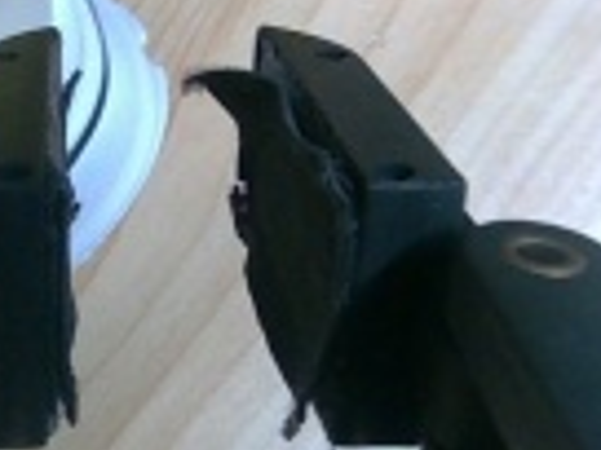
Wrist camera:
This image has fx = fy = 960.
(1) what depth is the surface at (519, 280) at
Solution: From the look of it, the surface at (519, 280) is 79 millimetres from the camera.
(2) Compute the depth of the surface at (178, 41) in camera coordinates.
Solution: The camera sees the surface at (178, 41) at a depth of 218 millimetres.
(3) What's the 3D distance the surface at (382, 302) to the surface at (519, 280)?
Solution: The distance separating the surface at (382, 302) and the surface at (519, 280) is roughly 15 millimetres.
